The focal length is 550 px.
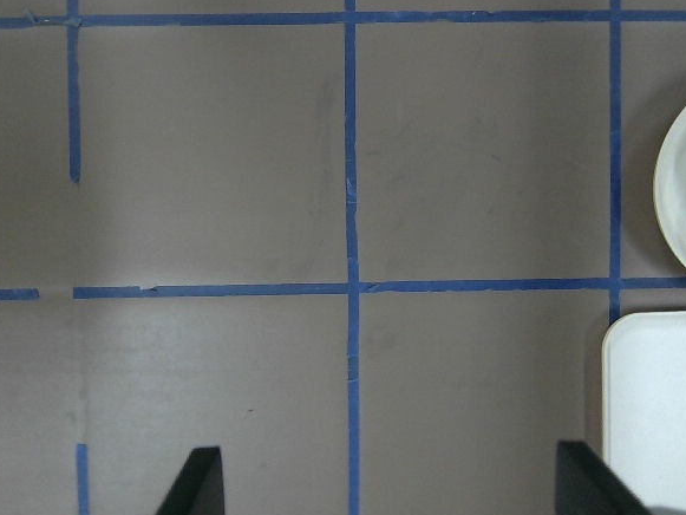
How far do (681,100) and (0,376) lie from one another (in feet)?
2.171

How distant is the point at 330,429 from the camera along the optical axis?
0.500 metres

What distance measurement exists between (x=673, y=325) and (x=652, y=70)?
231 millimetres

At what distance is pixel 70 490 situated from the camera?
1.640 ft

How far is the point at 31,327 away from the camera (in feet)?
1.616

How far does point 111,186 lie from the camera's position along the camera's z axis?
0.488 meters

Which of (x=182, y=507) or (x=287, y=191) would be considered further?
(x=287, y=191)

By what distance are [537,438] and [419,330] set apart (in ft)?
0.488

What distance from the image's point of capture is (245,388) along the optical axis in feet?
1.632

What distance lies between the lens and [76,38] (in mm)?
482

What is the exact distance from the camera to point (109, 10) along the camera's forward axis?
481 mm

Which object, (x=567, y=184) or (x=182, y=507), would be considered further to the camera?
(x=567, y=184)

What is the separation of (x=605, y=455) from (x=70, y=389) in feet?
1.609

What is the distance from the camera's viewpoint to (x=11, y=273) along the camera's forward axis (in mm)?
490

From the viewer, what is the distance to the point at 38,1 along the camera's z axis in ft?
1.574

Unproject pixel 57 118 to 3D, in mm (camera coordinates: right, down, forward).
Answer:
(-252, -123, 485)

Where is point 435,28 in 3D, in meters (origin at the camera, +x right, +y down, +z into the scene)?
(0.081, -0.202, 0.485)

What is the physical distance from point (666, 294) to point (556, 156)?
16.2cm

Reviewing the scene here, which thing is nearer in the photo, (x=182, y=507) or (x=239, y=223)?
(x=182, y=507)

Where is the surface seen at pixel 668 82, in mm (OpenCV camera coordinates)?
(292, -157, 490)

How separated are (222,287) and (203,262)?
0.028 metres
